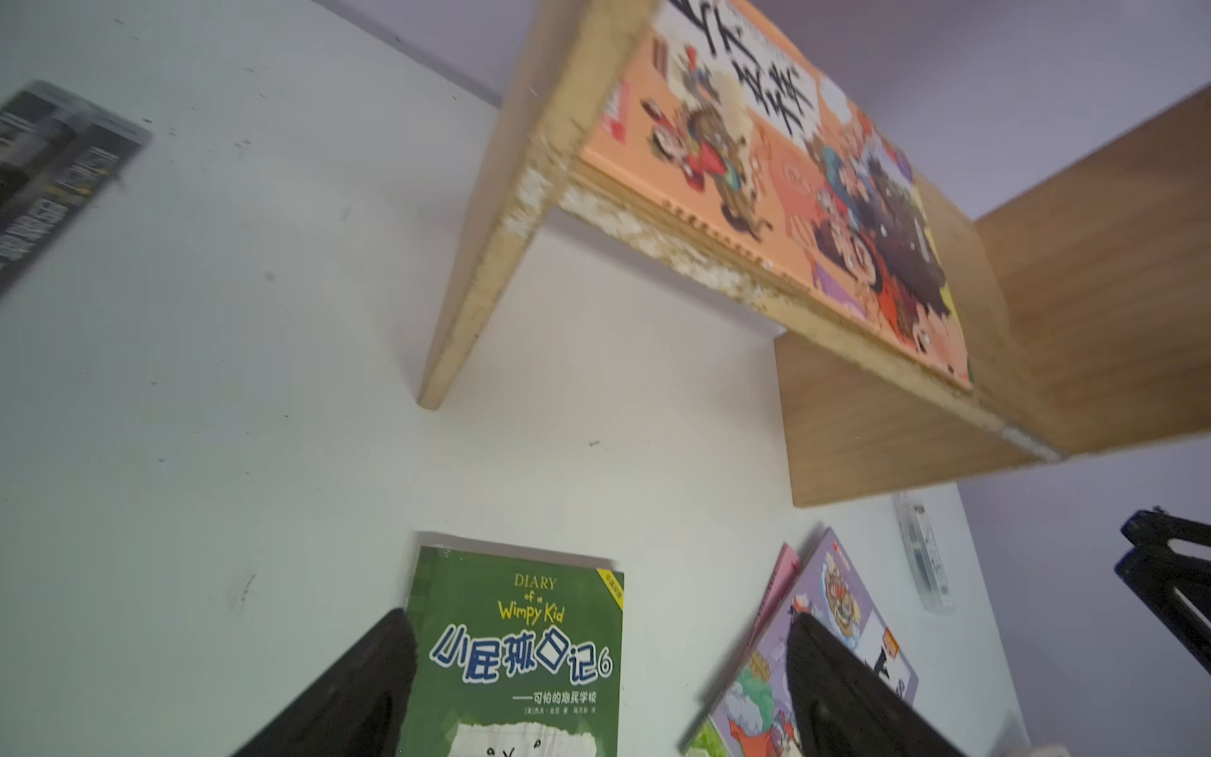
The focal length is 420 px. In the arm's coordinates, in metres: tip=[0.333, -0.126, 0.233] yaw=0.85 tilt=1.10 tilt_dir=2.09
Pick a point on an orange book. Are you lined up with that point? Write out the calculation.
Orange book: pixel (733, 135)
Going straight down, the gripper lands at: (412, 646)
Error right in the picture ≈ 0.050 m
Error up in the picture ≈ 0.177 m
Picture right, in the arm's axes = (cos(yaw), sin(yaw)) = (cos(0.85), sin(0.85)) = (0.660, 0.751)
Picture up, in the arm's axes = (-sin(yaw), cos(yaw)) = (-0.751, 0.660)
Move = error right × picture right + error up × picture up = 0.050 × (0.660, 0.751) + 0.177 × (-0.751, 0.660) = (-0.100, 0.154) m
Goal = tip + move = (0.333, -0.126) + (-0.100, 0.154) = (0.233, 0.028) m
Length of the move = √((-0.100)² + 0.154²) = 0.184 m
Lined up (within 0.02 m)? 0.184 ≥ 0.02, so no
